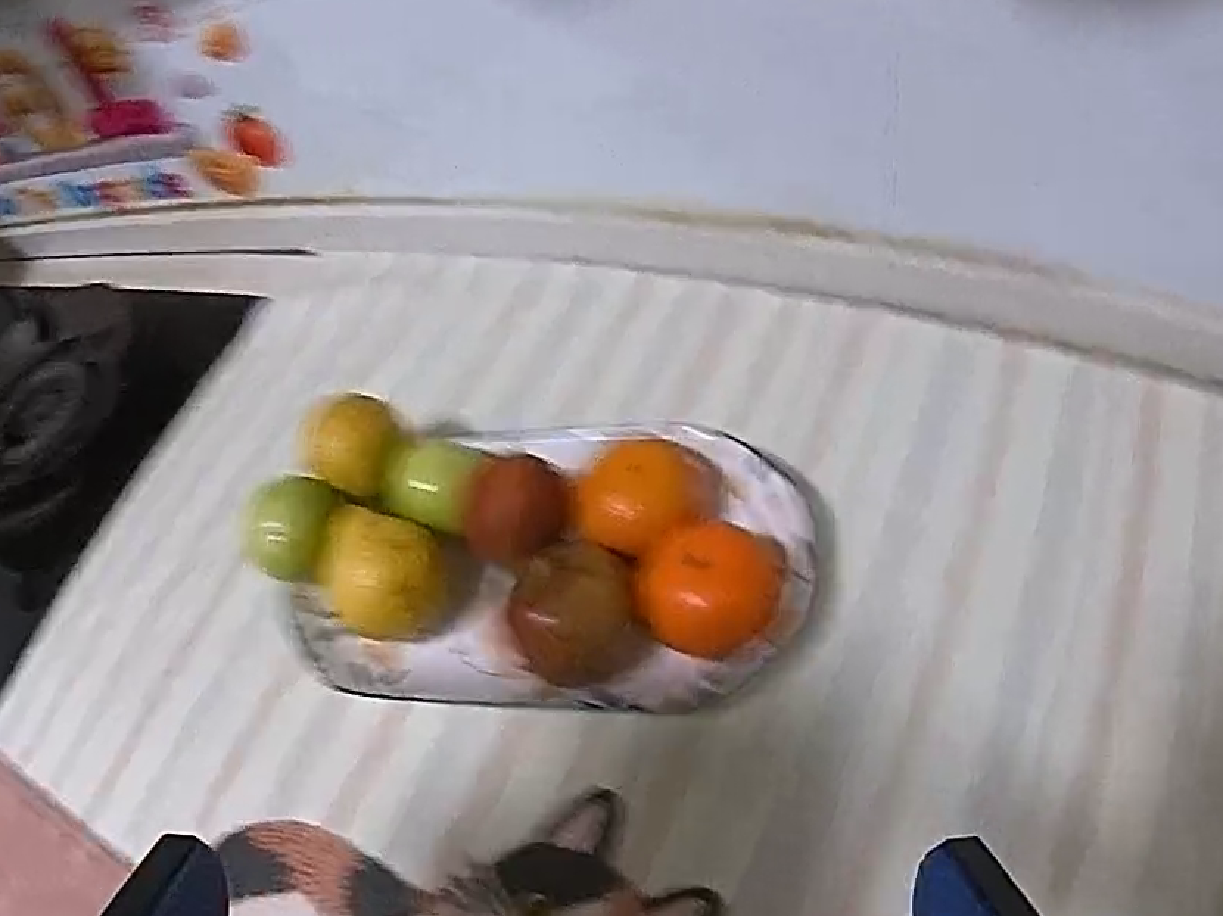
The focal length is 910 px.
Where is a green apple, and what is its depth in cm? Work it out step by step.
Location: (282, 527)
Edges: (269, 575), (299, 476)
Size in the image = sqrt((299 - 269)^2 + (575 - 476)^2) = 103 px
Physical size: about 5.2 cm
Distance from the camera = focal length * physical size / size in the image = 910 * 5.2 / 103 = 45.9 cm
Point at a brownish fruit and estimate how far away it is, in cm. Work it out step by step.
Location: (569, 607)
Edges: (560, 544), (579, 686)
Size in the image = sqrt((579 - 560)^2 + (686 - 544)^2) = 143 px
Physical size: about 6.2 cm
Distance from the camera = focal length * physical size / size in the image = 910 * 6.2 / 143 = 39.5 cm
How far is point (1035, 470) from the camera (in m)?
0.420
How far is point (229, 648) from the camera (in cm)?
50.6
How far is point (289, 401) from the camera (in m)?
0.600
